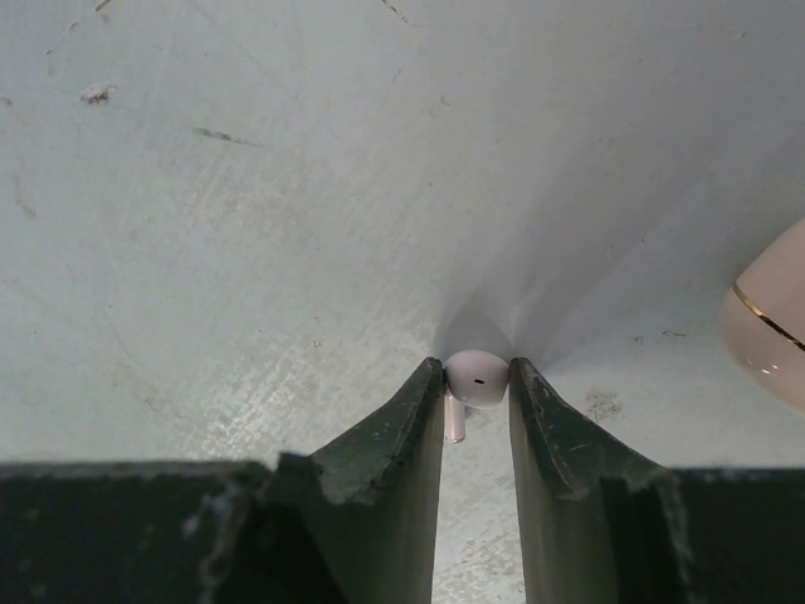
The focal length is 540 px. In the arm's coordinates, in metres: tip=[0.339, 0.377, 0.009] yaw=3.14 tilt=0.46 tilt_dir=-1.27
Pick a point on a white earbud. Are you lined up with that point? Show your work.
White earbud: pixel (474, 370)
Going straight down, the gripper lands at: (474, 367)
Gap right in the picture ≈ 0.000 m
Gap up in the picture ≈ 0.000 m
Picture right, in the arm's axes = (cos(yaw), sin(yaw)) = (cos(3.14), sin(3.14)) = (-1.000, 0.002)
Picture up, in the arm's axes = (-sin(yaw), cos(yaw)) = (-0.002, -1.000)
Move = gap right × picture right + gap up × picture up = 0.000 × (-1.000, 0.002) + 0.000 × (-0.002, -1.000) = (0.000, 0.000) m
Target = tip + move = (0.339, 0.377) + (0.000, 0.000) = (0.339, 0.377) m
Length of the move = √(0.000² + 0.000²) = 0.000 m
Lined up (within 0.02 m)? 0.000 < 0.02, so yes
